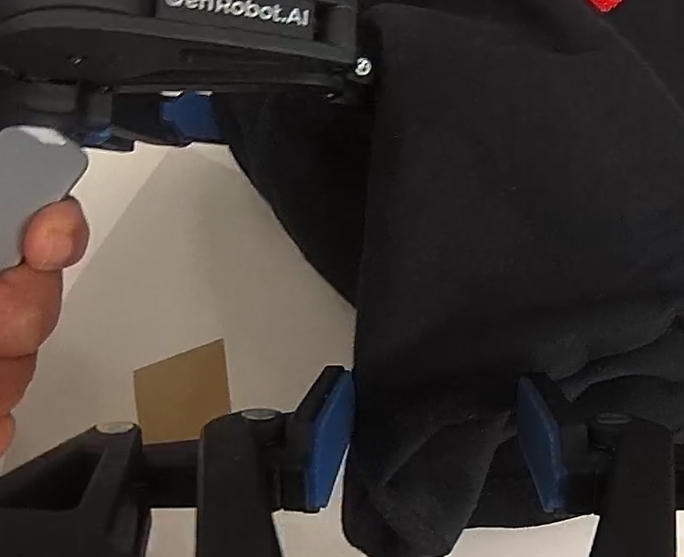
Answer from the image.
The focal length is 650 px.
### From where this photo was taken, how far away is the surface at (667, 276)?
15.8 centimeters

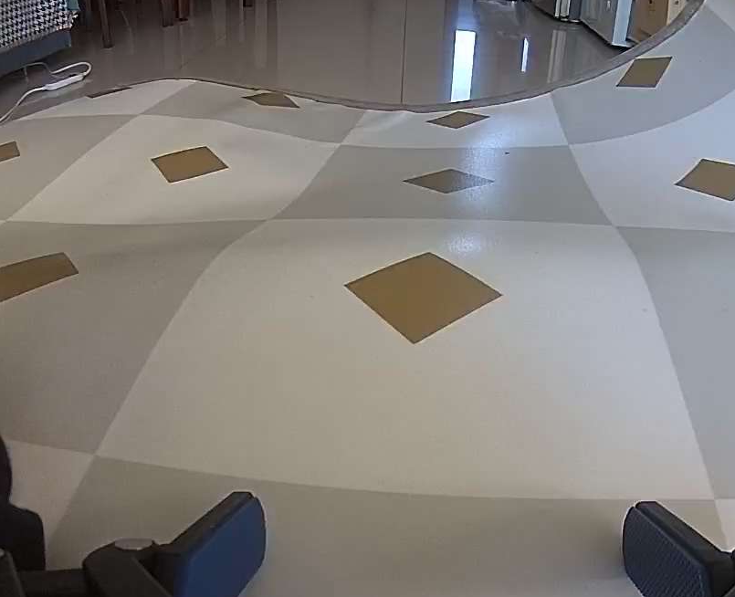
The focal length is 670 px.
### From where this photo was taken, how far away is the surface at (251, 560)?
14.0 centimeters

